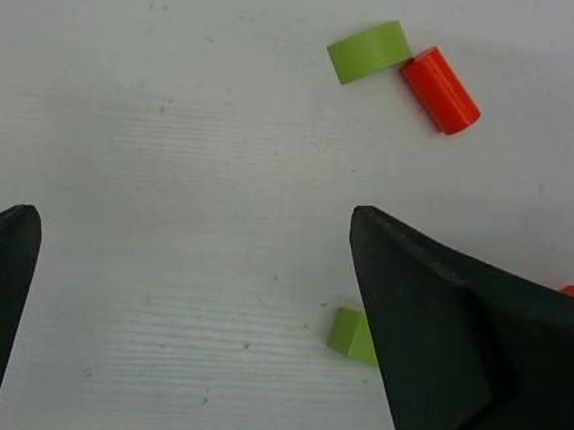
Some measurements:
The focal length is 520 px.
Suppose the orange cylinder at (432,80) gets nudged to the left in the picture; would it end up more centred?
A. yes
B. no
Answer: A. yes
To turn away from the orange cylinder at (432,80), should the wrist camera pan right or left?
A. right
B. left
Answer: B. left
